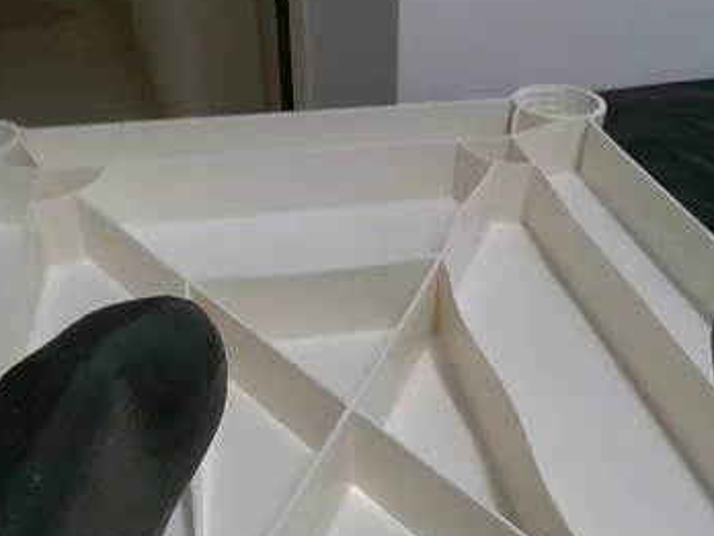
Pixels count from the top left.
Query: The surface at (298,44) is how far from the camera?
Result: The camera is 68.3 centimetres from the surface at (298,44).
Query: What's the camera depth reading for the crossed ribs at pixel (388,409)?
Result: Around 29.7 centimetres.
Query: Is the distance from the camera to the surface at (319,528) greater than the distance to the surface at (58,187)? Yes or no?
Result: No
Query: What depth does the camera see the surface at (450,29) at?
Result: About 58.8 centimetres.
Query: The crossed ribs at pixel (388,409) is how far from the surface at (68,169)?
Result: Somewhere around 21.0 centimetres.
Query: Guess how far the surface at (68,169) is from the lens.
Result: Looks like 40.6 centimetres.
